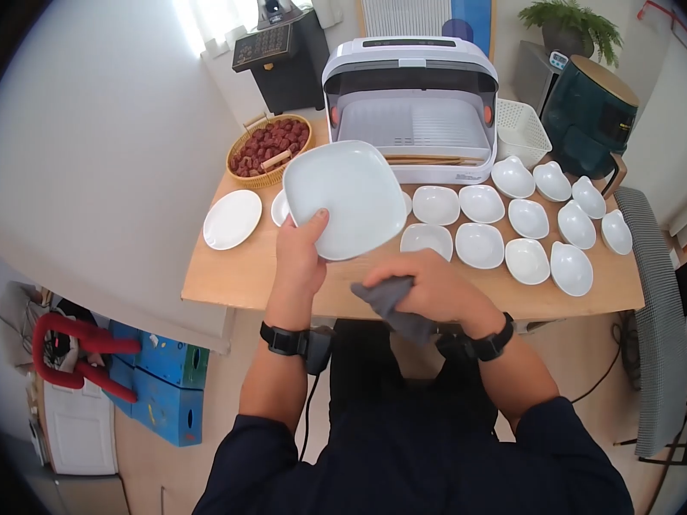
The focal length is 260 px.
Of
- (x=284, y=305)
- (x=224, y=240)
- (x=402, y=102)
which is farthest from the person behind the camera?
(x=402, y=102)

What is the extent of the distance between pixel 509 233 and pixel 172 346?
151.7 centimetres

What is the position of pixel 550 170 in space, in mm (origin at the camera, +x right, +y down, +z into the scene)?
(493, -214, 461)

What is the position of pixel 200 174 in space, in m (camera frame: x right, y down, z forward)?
(-0.823, -0.470, 1.291)

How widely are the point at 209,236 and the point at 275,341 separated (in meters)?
0.389

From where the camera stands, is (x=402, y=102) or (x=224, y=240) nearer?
(x=224, y=240)

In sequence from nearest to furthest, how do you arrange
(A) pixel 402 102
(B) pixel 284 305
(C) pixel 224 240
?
(B) pixel 284 305 → (C) pixel 224 240 → (A) pixel 402 102

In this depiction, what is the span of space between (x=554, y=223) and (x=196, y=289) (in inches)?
33.05

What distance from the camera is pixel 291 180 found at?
36.0 cm

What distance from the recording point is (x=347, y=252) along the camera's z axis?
0.373 meters

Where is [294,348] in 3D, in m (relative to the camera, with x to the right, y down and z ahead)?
(-0.068, 0.124, 0.340)

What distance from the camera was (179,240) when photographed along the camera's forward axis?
4.346 feet

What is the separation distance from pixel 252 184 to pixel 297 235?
405 mm

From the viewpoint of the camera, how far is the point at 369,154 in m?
0.382

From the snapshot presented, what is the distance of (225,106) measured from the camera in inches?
46.60

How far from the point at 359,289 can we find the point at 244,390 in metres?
0.232

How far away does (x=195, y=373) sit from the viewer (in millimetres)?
1146

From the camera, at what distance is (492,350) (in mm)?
279

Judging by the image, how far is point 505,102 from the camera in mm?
525

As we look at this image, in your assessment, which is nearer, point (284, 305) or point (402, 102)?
point (284, 305)

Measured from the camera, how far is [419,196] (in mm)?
528

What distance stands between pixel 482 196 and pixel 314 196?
361 mm
